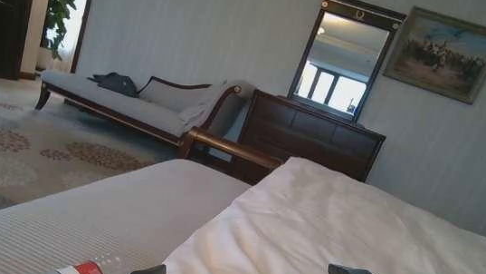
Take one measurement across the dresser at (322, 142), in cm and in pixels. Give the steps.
Physical size ≈ 110.9 cm
Edges: (247, 115), (373, 161)
Size in the image = √((373 − 247)² + (161 − 115)²) = 134 px
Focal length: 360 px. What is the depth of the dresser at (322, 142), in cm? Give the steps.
Depth = focal length × physical size ÷ size in the image = 360 × 110.9 ÷ 134 = 297.9 cm
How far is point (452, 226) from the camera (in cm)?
134.5
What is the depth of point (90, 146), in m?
2.775
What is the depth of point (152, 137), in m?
3.661
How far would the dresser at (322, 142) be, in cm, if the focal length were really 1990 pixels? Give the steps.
Depth = focal length × physical size ÷ size in the image = 1990 × 110.9 ÷ 134 = 1646.9 cm
